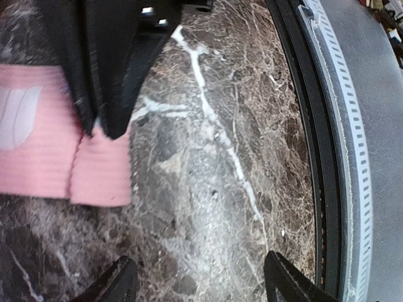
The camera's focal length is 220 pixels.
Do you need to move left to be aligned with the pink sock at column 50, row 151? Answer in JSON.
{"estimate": true}
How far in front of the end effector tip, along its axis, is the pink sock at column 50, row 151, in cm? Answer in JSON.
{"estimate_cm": 2.9}
